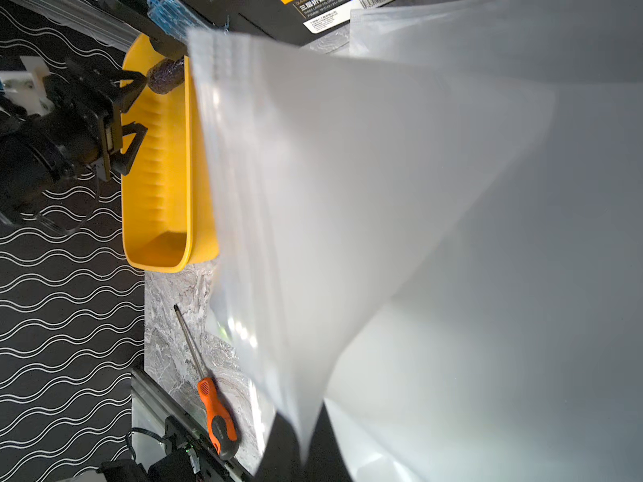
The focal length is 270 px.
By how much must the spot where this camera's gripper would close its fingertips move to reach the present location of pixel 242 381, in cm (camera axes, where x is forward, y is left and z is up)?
(28.8, 10.8, -13.9)

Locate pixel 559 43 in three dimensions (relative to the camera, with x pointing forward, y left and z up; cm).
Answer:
(18.0, -15.0, 11.7)

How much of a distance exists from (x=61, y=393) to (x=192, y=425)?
30.5 centimetres

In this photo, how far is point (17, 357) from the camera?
471mm

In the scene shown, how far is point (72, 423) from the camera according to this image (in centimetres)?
54.1

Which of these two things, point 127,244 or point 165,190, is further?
point 165,190

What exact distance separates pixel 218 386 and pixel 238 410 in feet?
0.178

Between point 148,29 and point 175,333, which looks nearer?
point 148,29

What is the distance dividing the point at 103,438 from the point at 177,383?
0.940 ft

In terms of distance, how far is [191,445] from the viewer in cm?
44.8

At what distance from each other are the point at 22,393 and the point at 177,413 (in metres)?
0.295

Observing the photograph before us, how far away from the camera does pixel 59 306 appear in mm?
514

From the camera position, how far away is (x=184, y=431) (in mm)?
473

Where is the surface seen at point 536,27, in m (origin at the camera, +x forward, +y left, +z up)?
(0.186, -0.142, 0.132)

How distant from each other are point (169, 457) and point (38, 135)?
465 millimetres

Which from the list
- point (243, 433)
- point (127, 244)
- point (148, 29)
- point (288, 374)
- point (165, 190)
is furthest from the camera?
point (165, 190)

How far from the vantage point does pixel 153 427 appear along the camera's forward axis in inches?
22.00

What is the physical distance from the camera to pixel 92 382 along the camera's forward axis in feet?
1.853

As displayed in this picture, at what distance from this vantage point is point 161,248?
462 millimetres

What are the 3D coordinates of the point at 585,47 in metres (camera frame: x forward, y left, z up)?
(0.173, -0.160, 0.109)

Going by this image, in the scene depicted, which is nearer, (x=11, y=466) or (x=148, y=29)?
(x=148, y=29)

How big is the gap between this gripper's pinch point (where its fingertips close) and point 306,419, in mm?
24

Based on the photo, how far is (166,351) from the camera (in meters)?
0.525

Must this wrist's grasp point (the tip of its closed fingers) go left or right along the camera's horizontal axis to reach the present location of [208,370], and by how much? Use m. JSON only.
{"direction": "left", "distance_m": 0.180}

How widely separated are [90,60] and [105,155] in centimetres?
41.7

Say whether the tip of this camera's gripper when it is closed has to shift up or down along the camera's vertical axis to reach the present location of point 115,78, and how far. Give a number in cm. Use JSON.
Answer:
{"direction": "up", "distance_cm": 23.7}

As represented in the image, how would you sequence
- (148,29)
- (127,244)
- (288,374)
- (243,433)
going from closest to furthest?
1. (288,374)
2. (148,29)
3. (243,433)
4. (127,244)
